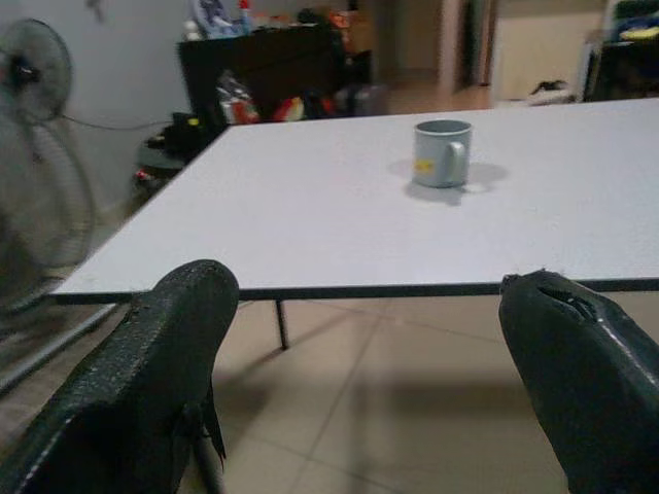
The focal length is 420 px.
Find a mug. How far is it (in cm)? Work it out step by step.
Pixel: (444, 152)
Opposite edges: (414, 152), (469, 155)
Size in the image = √((469 − 414)² + (155 − 152)²) = 55 px
True size ≈ 6.6 cm
Distance = focal length × true size ÷ size in the image = 420 × 6.6 ÷ 55 = 50.4 cm
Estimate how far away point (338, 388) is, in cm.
101.5
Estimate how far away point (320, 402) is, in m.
0.987
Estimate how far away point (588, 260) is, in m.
0.386
